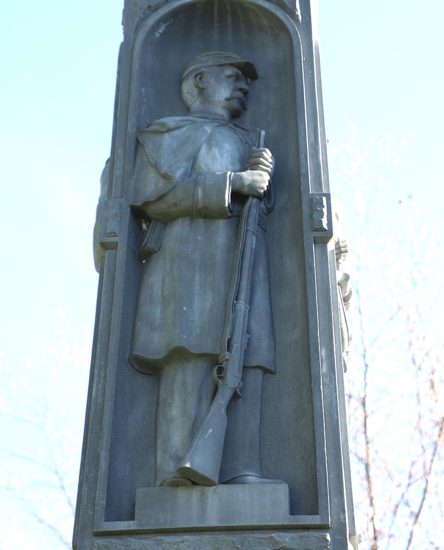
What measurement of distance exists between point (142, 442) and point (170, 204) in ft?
5.91

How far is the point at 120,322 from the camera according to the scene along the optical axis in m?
6.31

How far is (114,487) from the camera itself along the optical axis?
5.84m

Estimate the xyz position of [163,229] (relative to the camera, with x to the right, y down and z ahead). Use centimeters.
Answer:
(-45, -35, 676)

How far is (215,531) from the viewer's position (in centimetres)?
537

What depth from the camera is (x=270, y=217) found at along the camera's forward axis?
22.7ft

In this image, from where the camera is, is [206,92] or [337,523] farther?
[206,92]

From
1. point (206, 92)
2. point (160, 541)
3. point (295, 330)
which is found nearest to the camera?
point (160, 541)

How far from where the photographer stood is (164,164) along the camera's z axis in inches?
272

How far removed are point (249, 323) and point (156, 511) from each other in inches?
58.5

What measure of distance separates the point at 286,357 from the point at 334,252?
932mm

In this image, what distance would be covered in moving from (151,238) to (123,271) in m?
0.36

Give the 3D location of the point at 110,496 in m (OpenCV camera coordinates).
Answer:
(-0.73, 1.45, 5.78)

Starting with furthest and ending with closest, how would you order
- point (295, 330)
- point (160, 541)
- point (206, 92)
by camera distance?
point (206, 92) > point (295, 330) > point (160, 541)

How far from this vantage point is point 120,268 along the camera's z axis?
257 inches

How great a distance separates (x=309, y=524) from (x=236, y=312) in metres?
1.52

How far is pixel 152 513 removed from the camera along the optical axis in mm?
5503

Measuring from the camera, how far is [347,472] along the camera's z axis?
18.9ft

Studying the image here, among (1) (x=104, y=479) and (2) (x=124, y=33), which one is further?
(2) (x=124, y=33)

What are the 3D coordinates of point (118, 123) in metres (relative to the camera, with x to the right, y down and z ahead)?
(-0.86, -1.26, 7.32)

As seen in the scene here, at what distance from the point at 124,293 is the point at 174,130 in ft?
5.01

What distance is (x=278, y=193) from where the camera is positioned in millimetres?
7019

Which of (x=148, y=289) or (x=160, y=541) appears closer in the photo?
(x=160, y=541)
